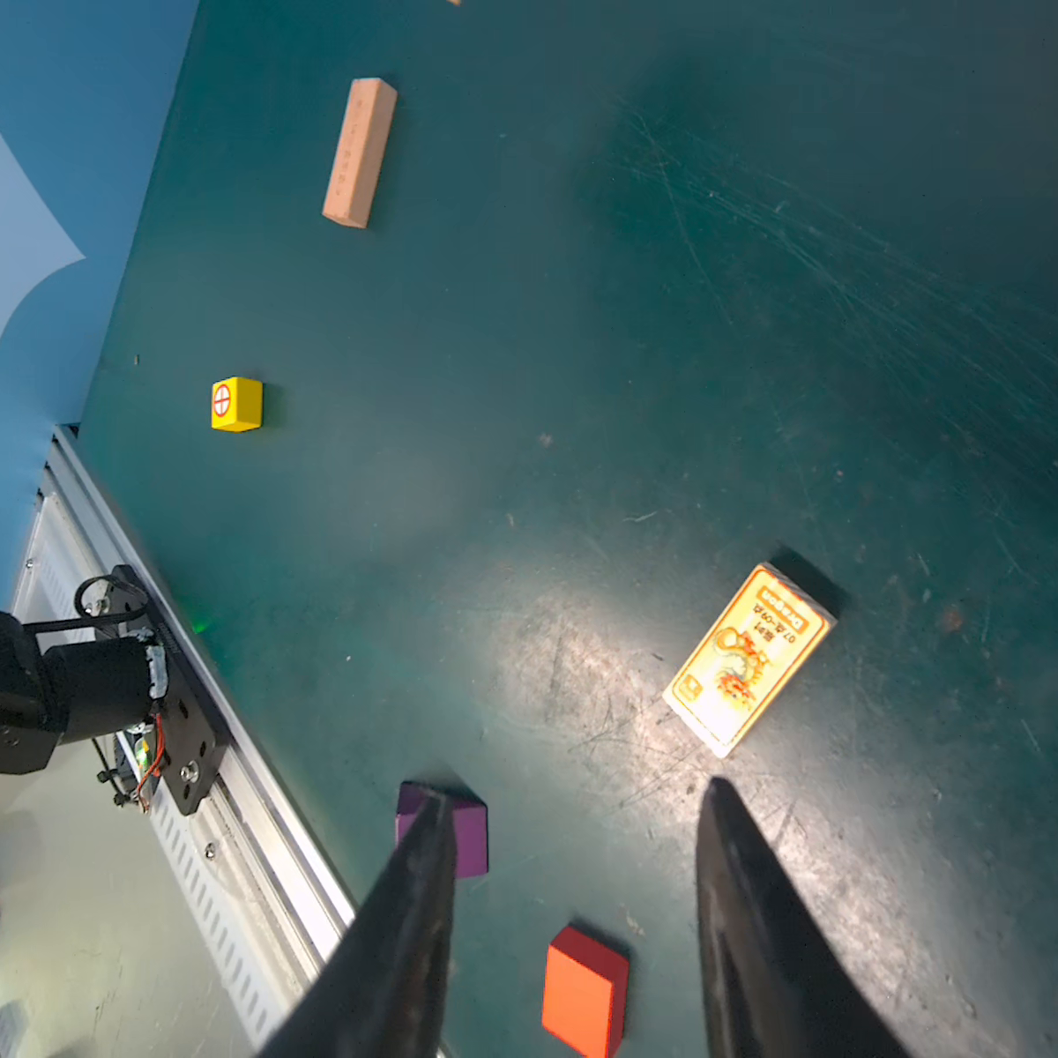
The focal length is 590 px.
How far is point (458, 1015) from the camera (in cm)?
28.1
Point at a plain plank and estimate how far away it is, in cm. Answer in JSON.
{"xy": [361, 152], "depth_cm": 34.1}
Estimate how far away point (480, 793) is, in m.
0.28
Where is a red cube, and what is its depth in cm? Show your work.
Location: (582, 998)
Opposite edges: (544, 986), (626, 994)
Apparent size = √((626 − 544)² + (994 − 986)²) = 82 px
Actual size ≈ 3.4 cm
Depth = focal length × actual size ÷ apparent size = 590 × 3.4 ÷ 82 = 24.5 cm
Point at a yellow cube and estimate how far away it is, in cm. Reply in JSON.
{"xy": [237, 405], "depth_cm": 39.1}
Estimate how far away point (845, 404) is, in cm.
20.6
